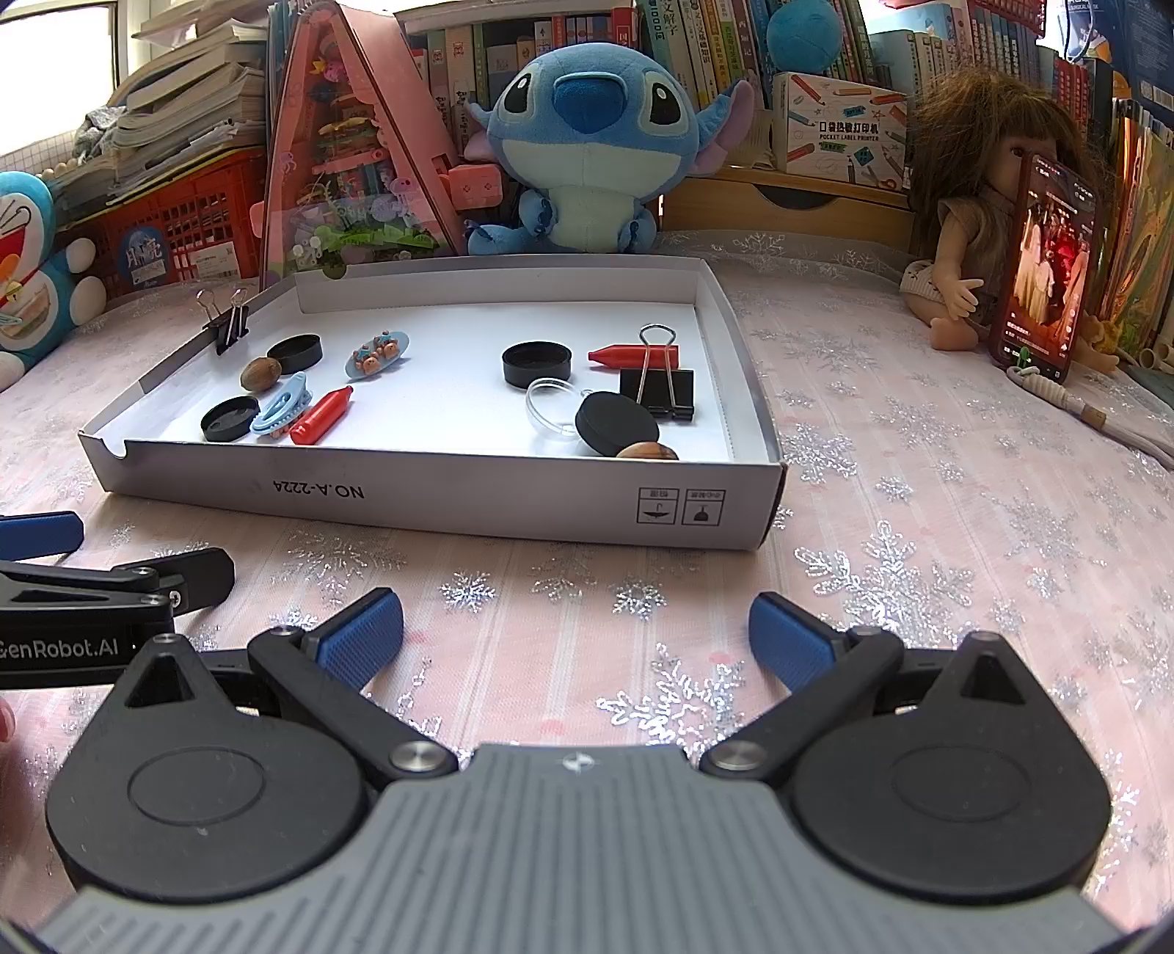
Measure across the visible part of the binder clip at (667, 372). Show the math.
Physical span ≈ 3.2 cm
Endpoints: (620, 372), (693, 372)
Span in pixels = 693 - 620 = 73 px
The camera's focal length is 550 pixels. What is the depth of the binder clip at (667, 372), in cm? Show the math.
Distance from the camera = focal length · physical span / span in pixels = 550 · 3.2 / 73 = 24.1 cm
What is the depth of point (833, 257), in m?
0.41
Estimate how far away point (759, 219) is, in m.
0.42
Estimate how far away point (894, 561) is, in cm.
16.8
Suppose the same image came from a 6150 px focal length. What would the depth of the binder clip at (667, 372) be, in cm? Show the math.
Distance from the camera = focal length · physical span / span in pixels = 6150 · 3.2 / 73 = 269.6 cm
